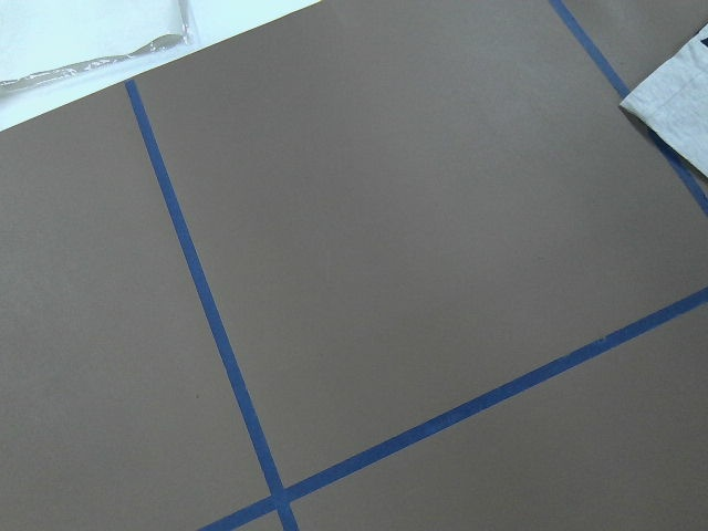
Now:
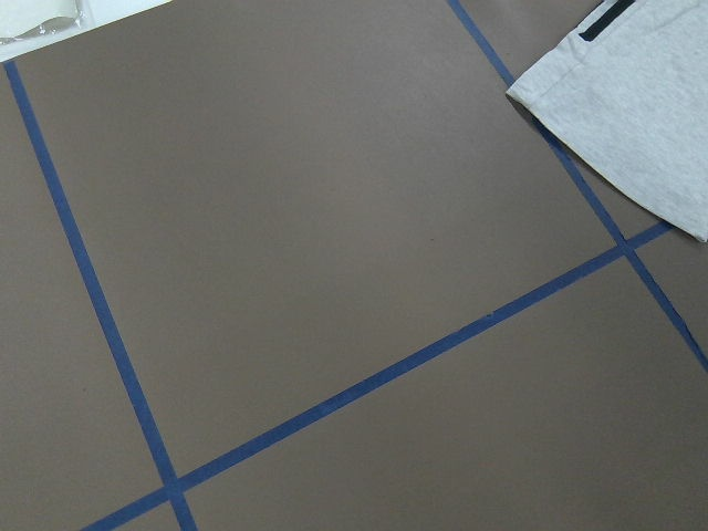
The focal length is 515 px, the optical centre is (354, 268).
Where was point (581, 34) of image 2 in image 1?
[703, 41]
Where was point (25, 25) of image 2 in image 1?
[138, 43]
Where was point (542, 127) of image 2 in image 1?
[659, 141]
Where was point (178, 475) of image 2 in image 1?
[285, 485]
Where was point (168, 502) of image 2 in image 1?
[275, 512]
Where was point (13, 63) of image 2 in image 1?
[133, 81]
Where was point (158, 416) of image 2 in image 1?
[266, 426]
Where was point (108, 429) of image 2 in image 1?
[219, 436]
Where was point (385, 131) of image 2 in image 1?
[490, 145]
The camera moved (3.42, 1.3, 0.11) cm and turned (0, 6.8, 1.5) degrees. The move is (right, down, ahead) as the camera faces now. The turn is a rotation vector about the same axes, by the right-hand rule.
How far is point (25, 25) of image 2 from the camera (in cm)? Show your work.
In image 1: (138, 43)
Lens distortion: small
Without the rotation = (138, 43) rotated by (0, -6.8, -1.5) degrees = (56, 36)
Parallax in x = 56 - 25 = 31 px
Pixels from centre = 56 - 354 = -298 px
Depth = (focal length × move right - pixels from centre × move ahead) / parallax = (515 × 3.42 - (-298) × 0.11) / 31 = (1761.3 - (-32.78)) / 31 = 1794.08 / 31 = 57.9 cm
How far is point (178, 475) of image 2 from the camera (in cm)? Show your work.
In image 1: (285, 485)
Lens distortion: small
Without the rotation = (285, 485) rotated by (0, -6.8, -1.5) degrees = (227, 493)
Parallax in x = 227 - 178 = 49 px
Pixels from centre = 227 - 354 = -127 px
Depth = (focal length × move right - pixels from centre × move ahead) / parallax = (515 × 3.42 - (-127) × 0.11) / 49 = (1761.3 - (-13.97)) / 49 = 1775.27 / 49 = 36.2 cm
